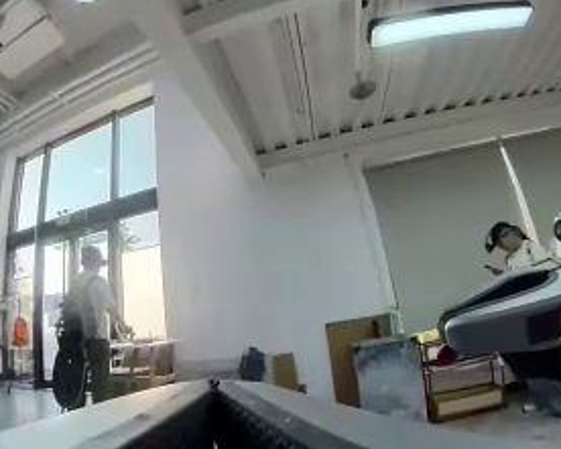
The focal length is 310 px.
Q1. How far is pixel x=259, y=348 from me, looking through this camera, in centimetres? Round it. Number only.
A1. 321

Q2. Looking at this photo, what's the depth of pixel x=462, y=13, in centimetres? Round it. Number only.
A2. 168

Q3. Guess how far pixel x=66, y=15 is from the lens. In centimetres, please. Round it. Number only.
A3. 384

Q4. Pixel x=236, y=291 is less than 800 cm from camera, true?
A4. yes

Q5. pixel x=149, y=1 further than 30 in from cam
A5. yes

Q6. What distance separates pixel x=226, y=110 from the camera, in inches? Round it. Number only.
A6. 93

